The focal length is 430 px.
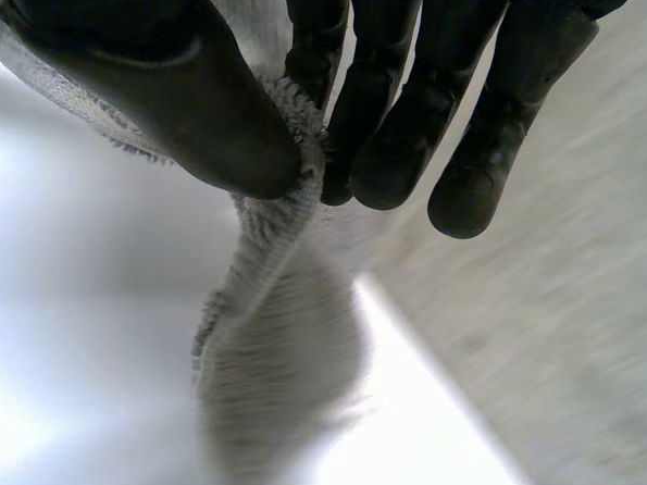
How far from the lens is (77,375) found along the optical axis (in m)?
0.38

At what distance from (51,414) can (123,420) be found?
0.06m

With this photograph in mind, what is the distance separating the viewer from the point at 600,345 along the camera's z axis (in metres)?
0.53

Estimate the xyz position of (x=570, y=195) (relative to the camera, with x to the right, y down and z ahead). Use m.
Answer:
(0.320, -0.061, 0.550)

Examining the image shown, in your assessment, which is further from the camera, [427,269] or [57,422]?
[427,269]

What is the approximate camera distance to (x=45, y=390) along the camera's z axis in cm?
35.9

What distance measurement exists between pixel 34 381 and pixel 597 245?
24.48 inches

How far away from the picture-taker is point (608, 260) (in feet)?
1.72

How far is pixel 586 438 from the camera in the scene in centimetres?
53.3

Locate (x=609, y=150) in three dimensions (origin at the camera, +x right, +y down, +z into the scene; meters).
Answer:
(0.357, -0.115, 0.527)

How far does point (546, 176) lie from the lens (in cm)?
56.5

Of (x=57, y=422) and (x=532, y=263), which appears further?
(x=532, y=263)

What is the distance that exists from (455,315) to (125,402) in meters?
0.44

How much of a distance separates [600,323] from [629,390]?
0.273ft

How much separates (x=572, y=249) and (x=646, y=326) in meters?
0.12

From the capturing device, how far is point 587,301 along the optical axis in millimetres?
537

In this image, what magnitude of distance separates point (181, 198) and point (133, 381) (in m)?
0.24

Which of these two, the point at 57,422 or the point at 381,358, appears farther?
the point at 381,358

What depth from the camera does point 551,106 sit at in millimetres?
564

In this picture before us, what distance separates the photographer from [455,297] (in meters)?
0.63

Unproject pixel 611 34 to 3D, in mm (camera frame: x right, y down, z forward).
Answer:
(362, -262, 528)
